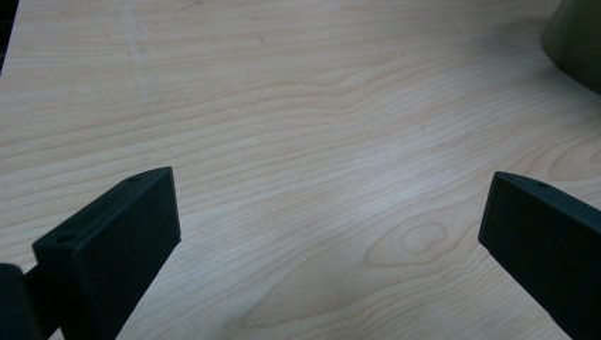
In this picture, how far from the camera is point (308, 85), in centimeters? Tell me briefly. Point (308, 85) lies at roughly 21.3 cm from the camera.
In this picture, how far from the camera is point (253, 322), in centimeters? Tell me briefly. Point (253, 322) lies at roughly 11.6 cm from the camera.
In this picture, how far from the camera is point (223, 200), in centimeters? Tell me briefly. Point (223, 200) lies at roughly 14.9 cm from the camera.
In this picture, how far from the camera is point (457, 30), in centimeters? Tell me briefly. Point (457, 30) lies at roughly 28.3 cm from the camera.
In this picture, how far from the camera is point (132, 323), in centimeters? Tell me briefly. Point (132, 323) lies at roughly 11.3 cm from the camera.
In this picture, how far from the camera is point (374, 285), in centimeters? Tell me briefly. Point (374, 285) lies at roughly 12.8 cm from the camera.
